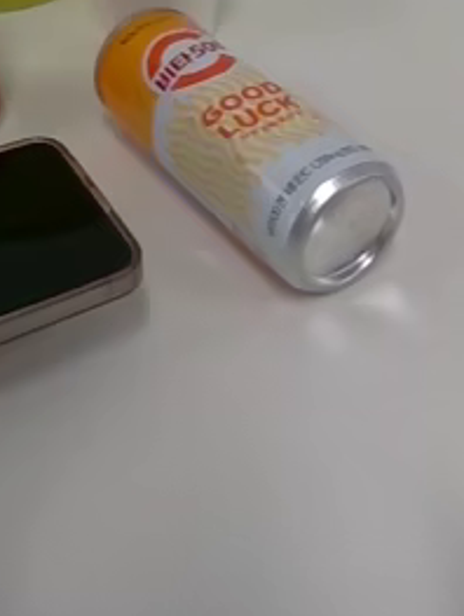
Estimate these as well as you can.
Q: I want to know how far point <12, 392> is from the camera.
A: 11.6 in.
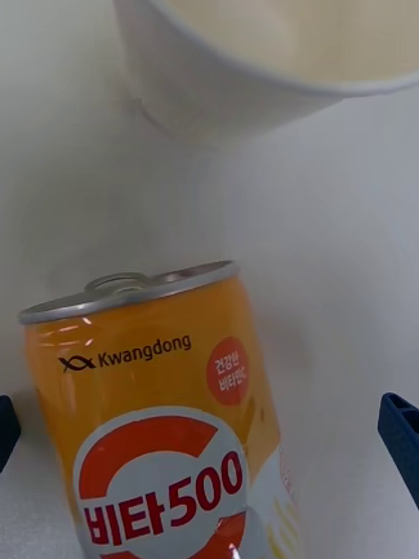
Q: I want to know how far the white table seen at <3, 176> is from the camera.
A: 5.4 in.
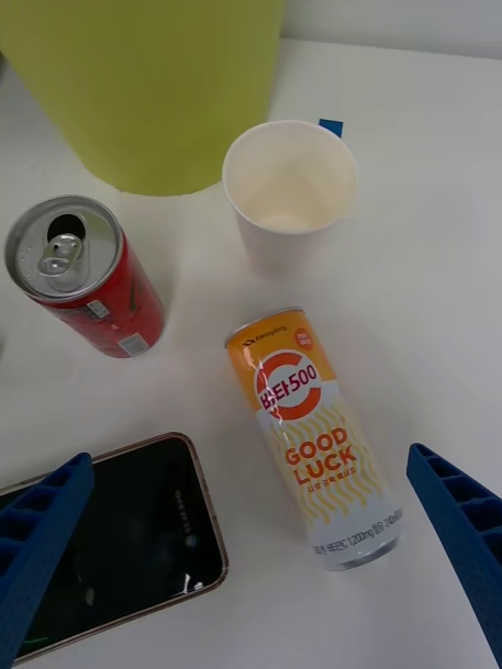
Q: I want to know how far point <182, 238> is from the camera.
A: 12.1 in.
